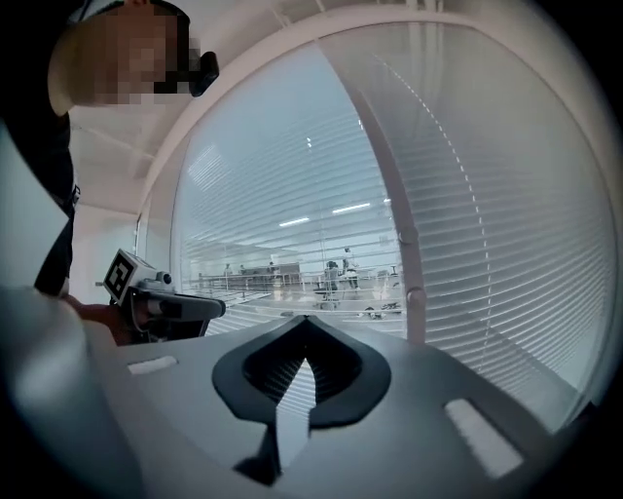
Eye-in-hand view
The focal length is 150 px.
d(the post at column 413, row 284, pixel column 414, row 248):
3in
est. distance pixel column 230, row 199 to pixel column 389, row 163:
22in
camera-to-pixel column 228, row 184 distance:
22in
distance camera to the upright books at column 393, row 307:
no upright books visible
